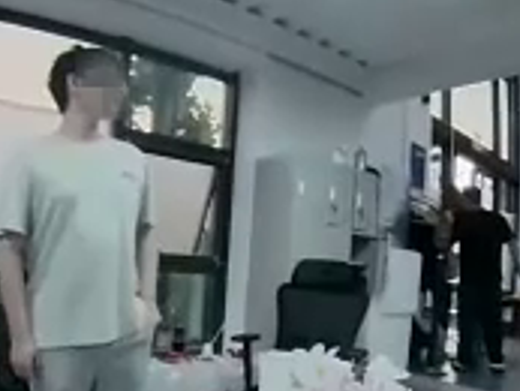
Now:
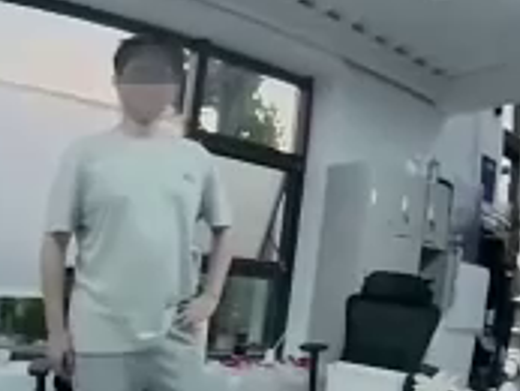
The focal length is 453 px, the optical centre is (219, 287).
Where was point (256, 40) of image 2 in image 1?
[180, 37]
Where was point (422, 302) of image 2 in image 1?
[352, 288]
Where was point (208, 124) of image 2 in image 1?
[144, 124]
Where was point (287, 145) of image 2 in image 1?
[218, 141]
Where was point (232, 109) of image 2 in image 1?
[167, 108]
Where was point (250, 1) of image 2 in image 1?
out of view
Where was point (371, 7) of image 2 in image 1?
[291, 1]
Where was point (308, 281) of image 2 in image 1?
[241, 273]
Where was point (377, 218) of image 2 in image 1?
[306, 208]
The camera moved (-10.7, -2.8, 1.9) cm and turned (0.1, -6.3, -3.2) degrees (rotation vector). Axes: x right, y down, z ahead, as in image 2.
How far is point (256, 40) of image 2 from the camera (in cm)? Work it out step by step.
In image 1: (180, 37)
Lens distortion: too large to triangulate
Estimated depth ≈ 279.5 cm
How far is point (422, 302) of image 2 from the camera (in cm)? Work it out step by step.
In image 1: (352, 288)
Lens distortion: too large to triangulate
Estimated depth ≈ 225.5 cm
